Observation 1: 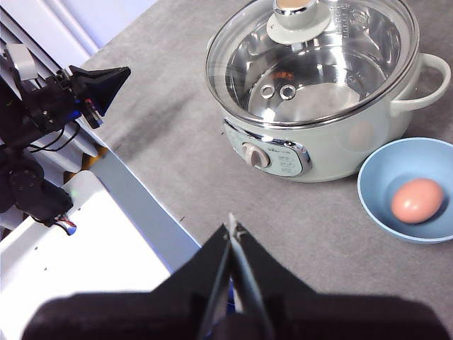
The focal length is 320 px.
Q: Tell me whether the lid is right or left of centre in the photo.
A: Right
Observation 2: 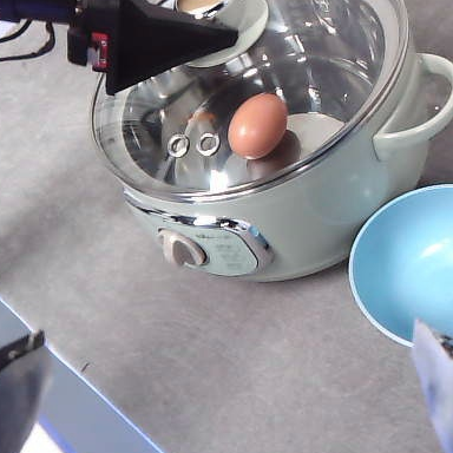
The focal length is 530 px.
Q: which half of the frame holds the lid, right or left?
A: Right
